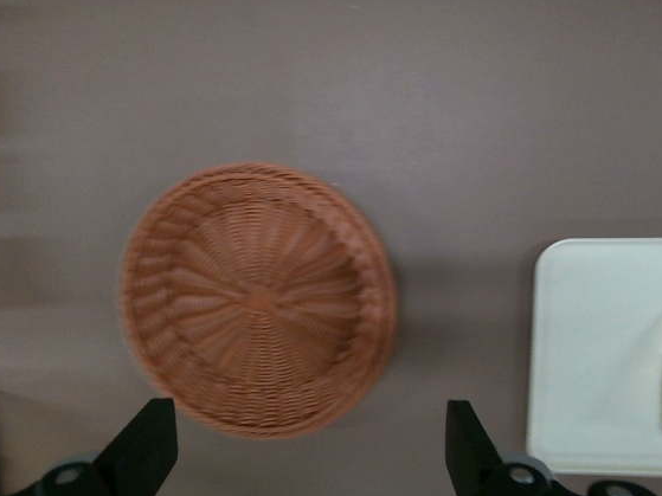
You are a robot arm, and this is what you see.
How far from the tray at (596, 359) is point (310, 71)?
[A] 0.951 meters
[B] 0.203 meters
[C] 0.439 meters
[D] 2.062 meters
[C] 0.439 meters
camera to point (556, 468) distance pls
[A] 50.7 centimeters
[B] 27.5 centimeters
[A] 50.7 centimeters
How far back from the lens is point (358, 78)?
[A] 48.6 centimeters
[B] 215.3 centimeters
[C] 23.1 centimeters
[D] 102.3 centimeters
[A] 48.6 centimeters
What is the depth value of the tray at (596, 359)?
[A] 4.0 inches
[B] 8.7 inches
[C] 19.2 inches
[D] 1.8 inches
[C] 19.2 inches
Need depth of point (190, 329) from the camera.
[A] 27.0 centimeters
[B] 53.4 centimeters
[B] 53.4 centimeters
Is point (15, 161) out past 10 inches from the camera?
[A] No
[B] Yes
[B] Yes
